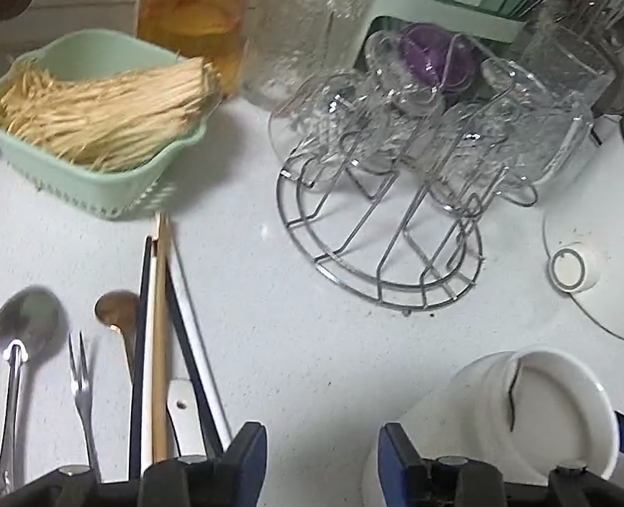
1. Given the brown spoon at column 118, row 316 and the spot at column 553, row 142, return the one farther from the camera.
the spot at column 553, row 142
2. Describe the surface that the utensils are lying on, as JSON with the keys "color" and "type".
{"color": "white", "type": "countertop"}
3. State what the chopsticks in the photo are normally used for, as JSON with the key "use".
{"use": "picking up and eating food"}
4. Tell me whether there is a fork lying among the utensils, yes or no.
Yes, there is.
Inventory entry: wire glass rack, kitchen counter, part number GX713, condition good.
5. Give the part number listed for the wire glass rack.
GX713
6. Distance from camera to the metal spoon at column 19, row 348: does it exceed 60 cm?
no
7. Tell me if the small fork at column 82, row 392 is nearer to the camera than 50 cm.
yes
